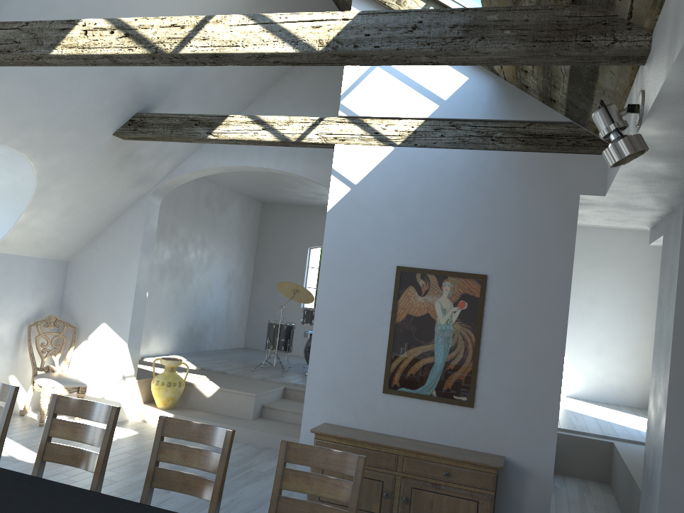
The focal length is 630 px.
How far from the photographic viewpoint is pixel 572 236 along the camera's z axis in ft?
15.8

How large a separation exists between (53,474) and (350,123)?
154 inches

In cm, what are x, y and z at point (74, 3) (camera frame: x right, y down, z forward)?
(-199, -189, 469)

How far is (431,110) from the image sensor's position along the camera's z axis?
5.25m

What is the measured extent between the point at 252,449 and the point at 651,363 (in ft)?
22.9

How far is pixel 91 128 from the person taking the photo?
19.6 ft

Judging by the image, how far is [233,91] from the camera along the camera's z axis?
6796mm

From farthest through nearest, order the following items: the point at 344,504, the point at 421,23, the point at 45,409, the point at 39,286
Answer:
1. the point at 39,286
2. the point at 45,409
3. the point at 344,504
4. the point at 421,23

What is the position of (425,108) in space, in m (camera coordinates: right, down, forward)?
(0.70, -1.24, 5.26)

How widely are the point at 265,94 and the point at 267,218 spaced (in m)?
5.68

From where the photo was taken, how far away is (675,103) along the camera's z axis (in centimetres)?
267

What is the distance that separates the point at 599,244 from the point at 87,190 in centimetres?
820

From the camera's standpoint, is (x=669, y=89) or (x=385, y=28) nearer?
(x=669, y=89)

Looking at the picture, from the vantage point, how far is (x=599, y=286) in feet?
35.1

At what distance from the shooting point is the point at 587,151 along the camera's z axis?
4.85 meters

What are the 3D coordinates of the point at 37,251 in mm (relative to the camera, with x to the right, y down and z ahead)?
(-3484, -57, 7210)

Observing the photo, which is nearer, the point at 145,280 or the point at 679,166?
the point at 679,166

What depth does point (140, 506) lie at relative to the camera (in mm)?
2840

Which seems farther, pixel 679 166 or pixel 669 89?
pixel 679 166

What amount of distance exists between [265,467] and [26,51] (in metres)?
4.26

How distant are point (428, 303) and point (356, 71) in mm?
2112

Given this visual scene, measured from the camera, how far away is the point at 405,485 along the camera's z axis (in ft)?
15.4

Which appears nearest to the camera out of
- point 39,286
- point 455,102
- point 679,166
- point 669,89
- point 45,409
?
point 669,89
